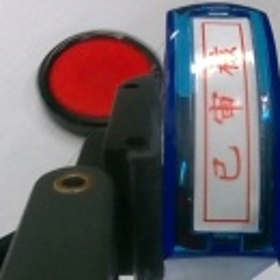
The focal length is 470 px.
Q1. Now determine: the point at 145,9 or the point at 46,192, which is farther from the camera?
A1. The point at 145,9

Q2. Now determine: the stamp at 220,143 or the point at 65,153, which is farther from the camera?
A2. The point at 65,153

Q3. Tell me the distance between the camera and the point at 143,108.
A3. 101 mm

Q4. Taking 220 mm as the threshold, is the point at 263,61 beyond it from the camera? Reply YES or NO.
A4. NO

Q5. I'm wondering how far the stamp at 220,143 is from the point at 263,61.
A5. 22 mm

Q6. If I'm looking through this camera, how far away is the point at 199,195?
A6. 93 mm

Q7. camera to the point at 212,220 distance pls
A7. 93 mm

